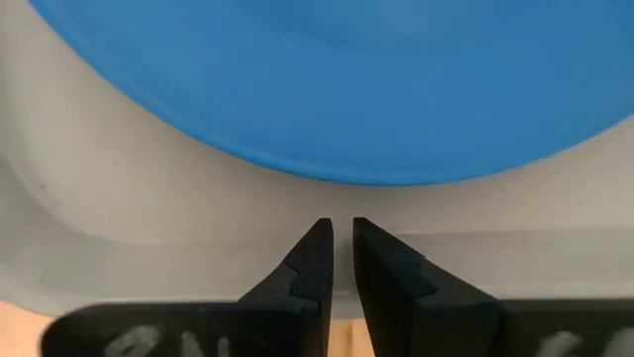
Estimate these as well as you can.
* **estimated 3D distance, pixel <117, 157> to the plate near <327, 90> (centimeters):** 9
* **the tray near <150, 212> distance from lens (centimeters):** 13
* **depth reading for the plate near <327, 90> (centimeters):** 11
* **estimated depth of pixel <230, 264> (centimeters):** 13
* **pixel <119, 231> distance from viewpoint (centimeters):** 13
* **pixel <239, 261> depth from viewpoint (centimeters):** 13
